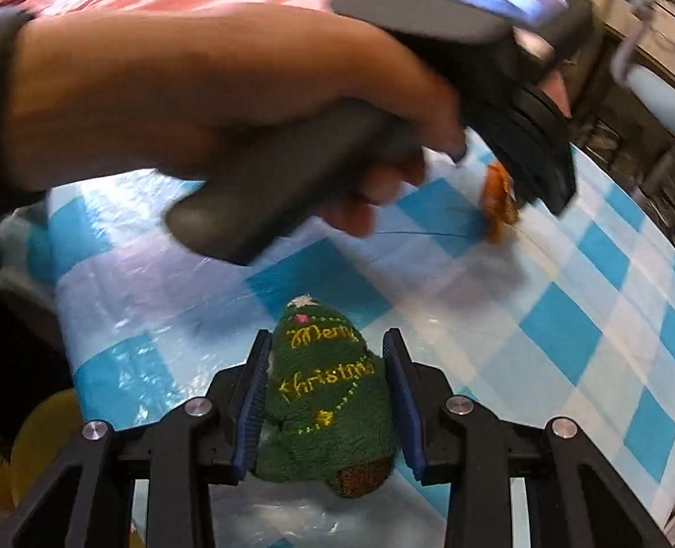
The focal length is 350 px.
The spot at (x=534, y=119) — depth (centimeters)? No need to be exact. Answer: ~10 cm
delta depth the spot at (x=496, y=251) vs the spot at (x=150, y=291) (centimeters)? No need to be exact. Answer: ~6 cm
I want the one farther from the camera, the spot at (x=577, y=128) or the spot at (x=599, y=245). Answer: the spot at (x=577, y=128)
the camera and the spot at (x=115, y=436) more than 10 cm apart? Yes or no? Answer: no
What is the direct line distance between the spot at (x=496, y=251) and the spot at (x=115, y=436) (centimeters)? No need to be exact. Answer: ~23 cm
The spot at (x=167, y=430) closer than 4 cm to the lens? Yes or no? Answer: no
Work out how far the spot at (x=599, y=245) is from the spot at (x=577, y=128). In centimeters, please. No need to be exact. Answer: ~129 cm
